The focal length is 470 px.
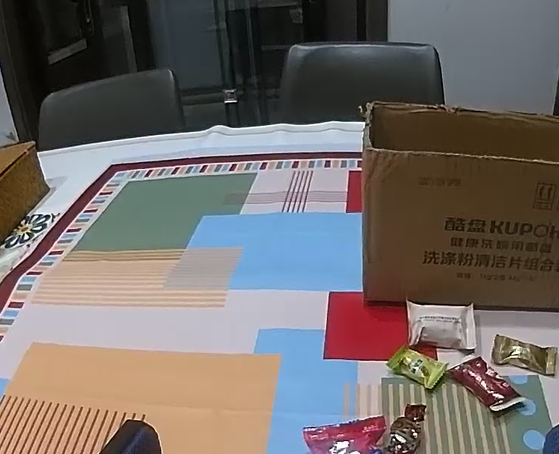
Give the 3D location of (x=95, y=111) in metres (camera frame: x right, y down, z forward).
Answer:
(-0.422, -0.271, 0.989)

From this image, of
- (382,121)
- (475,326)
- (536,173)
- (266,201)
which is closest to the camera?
(536,173)

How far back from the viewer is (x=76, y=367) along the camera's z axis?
1.312 ft

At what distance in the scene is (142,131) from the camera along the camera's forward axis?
98.7 cm

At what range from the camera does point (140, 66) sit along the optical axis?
5.620 ft

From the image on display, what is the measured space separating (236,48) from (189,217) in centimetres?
122.2

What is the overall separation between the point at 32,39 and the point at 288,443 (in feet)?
6.967

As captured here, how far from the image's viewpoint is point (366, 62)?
103.4 cm

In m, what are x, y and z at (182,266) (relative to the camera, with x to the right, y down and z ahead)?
(-0.109, 0.042, 0.515)

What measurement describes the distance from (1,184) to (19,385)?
0.377 metres

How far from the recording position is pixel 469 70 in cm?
140.3

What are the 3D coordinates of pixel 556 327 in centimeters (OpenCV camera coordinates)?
(25.3, 8.7, 36.7)

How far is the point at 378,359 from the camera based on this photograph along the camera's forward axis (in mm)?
368

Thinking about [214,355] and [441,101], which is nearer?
[214,355]

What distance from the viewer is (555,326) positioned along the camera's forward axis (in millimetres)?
369

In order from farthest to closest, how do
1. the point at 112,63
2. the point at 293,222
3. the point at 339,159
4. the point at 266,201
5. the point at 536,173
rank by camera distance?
the point at 112,63 → the point at 339,159 → the point at 266,201 → the point at 293,222 → the point at 536,173

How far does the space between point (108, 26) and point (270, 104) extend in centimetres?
76.5

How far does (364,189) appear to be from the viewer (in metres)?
0.369

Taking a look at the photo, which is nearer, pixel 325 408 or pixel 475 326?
pixel 325 408

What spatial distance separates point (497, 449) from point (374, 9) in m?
1.398

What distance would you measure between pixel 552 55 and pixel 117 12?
5.298 ft

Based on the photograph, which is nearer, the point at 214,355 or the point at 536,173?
the point at 536,173

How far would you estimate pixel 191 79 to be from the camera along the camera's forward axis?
1.745 m
